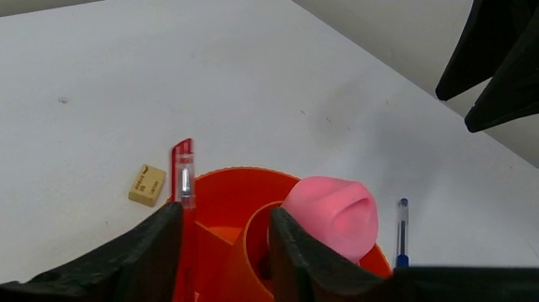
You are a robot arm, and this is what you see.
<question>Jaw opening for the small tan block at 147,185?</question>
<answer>2.3 centimeters</answer>
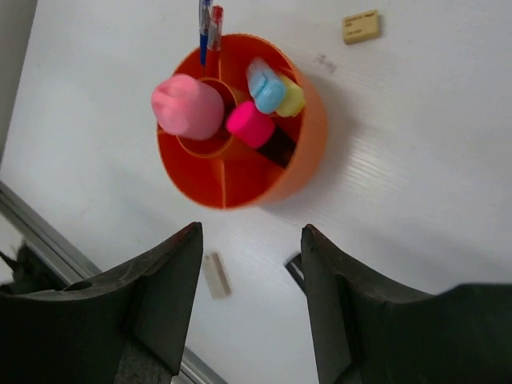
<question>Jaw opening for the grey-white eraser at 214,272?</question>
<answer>2.3 centimeters</answer>
